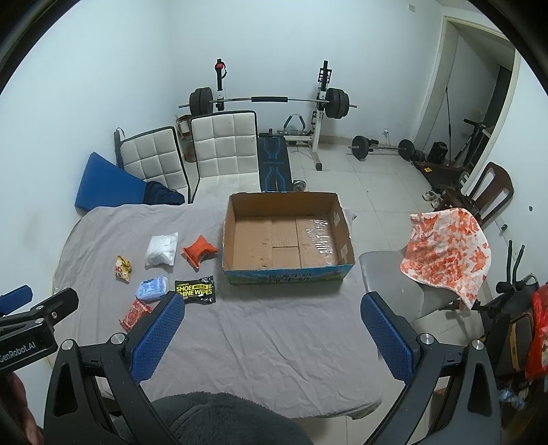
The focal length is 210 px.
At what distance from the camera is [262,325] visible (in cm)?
50.1

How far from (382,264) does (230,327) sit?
2.454 ft

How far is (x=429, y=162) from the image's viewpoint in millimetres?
2247

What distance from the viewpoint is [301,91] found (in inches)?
68.71

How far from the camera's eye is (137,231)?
0.684 meters

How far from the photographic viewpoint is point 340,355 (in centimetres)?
44.3

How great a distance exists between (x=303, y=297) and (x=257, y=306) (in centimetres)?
12.9

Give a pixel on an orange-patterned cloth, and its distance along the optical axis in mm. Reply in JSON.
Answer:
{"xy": [445, 249], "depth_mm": 656}

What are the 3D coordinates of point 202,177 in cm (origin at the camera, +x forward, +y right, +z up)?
(121.1, -41.9, 34.3)

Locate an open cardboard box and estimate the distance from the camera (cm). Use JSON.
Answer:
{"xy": [286, 271], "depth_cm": 50.3}

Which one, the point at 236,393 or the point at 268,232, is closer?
the point at 236,393

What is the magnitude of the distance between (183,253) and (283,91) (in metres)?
1.911

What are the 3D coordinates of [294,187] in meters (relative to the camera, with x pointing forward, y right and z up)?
(1.691, 0.207, 0.377)

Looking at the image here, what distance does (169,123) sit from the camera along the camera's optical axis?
159.9 centimetres

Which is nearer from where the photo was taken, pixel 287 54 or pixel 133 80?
pixel 133 80

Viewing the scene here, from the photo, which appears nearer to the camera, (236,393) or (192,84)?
(236,393)

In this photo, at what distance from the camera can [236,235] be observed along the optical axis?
648 mm

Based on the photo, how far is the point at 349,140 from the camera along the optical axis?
2.263m

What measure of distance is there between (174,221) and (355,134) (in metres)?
2.377
